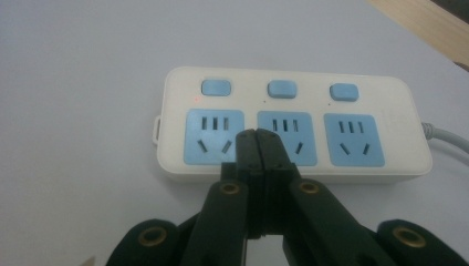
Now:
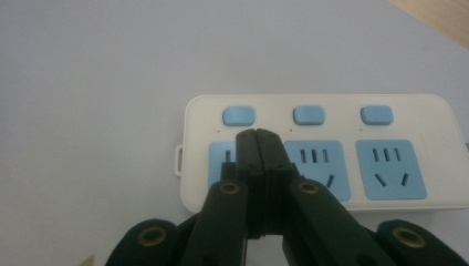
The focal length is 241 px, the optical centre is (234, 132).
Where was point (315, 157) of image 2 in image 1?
[286, 127]
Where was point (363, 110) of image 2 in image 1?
[332, 87]
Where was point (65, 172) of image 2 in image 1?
[42, 138]
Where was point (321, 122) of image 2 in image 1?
[293, 96]
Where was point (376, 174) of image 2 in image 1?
[341, 144]
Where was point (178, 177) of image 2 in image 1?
[155, 145]
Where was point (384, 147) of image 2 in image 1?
[349, 121]
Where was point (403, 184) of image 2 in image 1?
[364, 153]
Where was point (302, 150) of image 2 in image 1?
[274, 119]
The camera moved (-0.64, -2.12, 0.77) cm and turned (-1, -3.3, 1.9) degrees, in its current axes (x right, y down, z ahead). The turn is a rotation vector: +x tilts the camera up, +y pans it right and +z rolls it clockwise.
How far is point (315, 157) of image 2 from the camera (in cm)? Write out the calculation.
Same point in image 1: (286, 127)
Lens distortion: small
With the camera's turn undone = (286, 127) rotated by (1, 3.3, -1.9) degrees = (300, 121)
Parallax in y = 121 - 157 = -36 px
Pixels from centre = 121 - 132 = -11 px
Depth = (focal length × move down - pixels from centre × move ahead) / parallax = (241 × (-2.12) - (-11) × 0.77) / (-36) = (-510.92 - (-8.47)) / (-36) = -502.45 / (-36) = 14.0 cm
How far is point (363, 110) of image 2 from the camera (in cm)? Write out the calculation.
Same point in image 1: (332, 87)
Lens distortion: small
With the camera's turn undone = (332, 87) rotated by (1, 3.3, -1.9) degrees = (347, 78)
Parallax in y = 78 - 110 = -32 px
Pixels from centre = 78 - 132 = -54 px
Depth = (focal length × move down - pixels from centre × move ahead) / parallax = (241 × (-2.12) - (-54) × 0.77) / (-32) = (-510.92 - (-41.58)) / (-32) = -469.34 / (-32) = 14.7 cm
